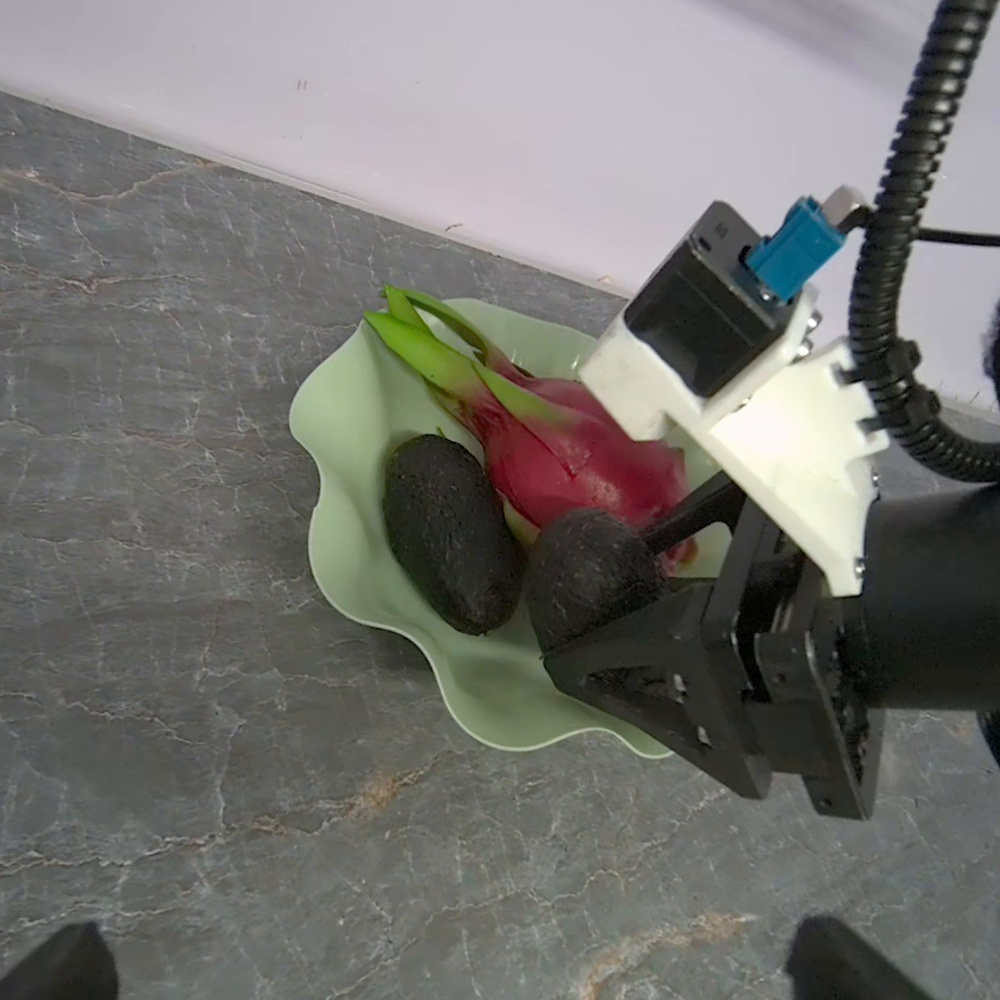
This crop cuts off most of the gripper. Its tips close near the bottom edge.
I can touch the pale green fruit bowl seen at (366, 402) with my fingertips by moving 27 millimetres left, 13 millimetres up and 251 millimetres forward.
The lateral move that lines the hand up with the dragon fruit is 59 millimetres right.
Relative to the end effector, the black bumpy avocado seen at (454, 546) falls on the right.
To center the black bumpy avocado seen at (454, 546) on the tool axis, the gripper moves 12 millimetres right and 36 millimetres down.
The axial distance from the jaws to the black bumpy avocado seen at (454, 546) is 211 millimetres.
